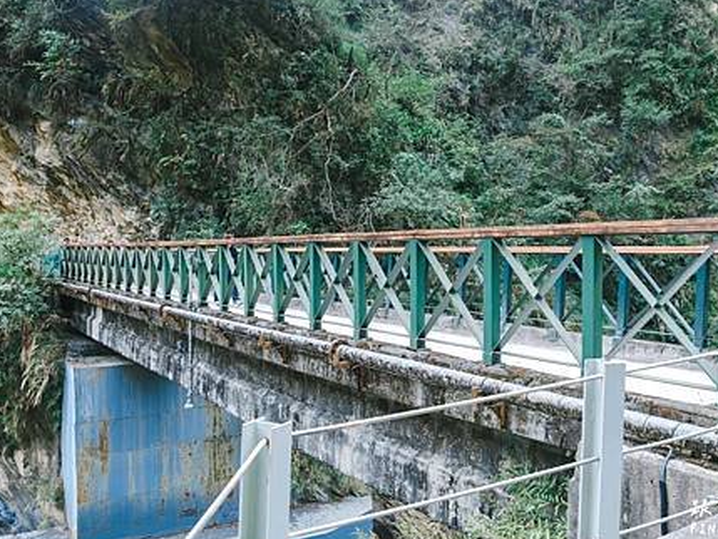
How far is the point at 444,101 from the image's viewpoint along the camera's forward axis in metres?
17.6

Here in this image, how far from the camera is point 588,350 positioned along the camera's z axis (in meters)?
3.66

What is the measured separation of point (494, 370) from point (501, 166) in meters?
12.2

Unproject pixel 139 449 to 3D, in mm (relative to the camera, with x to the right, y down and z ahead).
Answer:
(-3700, 3044, 11575)

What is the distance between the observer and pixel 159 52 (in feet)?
53.8

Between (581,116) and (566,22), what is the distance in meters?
3.25

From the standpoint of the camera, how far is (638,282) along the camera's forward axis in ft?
11.7

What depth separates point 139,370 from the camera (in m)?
11.7

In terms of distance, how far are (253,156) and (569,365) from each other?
1231 cm

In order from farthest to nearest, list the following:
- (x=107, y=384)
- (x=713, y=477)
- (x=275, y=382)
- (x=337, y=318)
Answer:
(x=107, y=384) > (x=337, y=318) > (x=275, y=382) > (x=713, y=477)

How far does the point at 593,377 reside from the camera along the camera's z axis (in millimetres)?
2115

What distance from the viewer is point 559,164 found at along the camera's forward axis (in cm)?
1531

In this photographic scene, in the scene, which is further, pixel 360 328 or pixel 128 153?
pixel 128 153

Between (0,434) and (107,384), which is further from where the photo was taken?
(0,434)

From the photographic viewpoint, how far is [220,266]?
7.59 meters

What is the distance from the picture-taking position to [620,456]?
2.17 metres

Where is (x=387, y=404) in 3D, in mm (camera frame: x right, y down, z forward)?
(206, 970, 4860)

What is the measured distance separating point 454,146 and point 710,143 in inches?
242

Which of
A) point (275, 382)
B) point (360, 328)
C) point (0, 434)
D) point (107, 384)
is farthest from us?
point (0, 434)

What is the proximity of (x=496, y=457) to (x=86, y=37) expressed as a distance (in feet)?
55.2

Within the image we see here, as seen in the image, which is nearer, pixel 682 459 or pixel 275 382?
pixel 682 459

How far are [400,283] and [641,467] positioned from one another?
1037 centimetres

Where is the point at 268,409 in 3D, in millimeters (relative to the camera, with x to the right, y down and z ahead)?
(-831, 1291, 6277)
